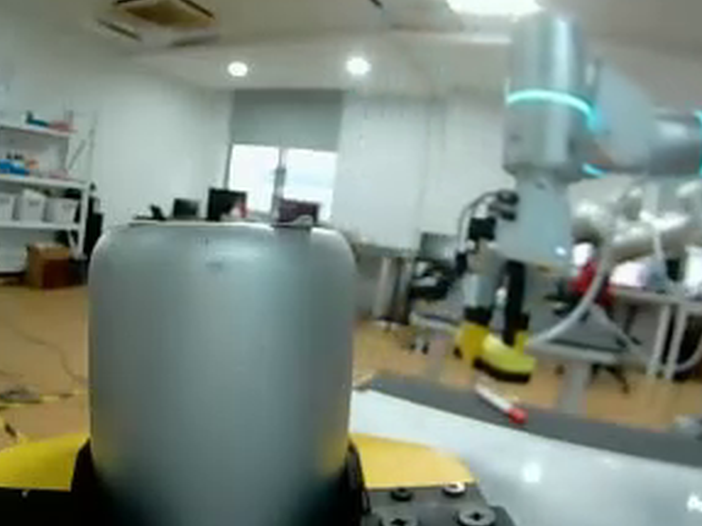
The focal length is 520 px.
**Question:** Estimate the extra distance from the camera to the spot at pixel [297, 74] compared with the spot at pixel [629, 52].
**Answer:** 1.74m

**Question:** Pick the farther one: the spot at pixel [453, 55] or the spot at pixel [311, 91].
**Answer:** the spot at pixel [311, 91]

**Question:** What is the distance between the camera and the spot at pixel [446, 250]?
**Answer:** 5.07m

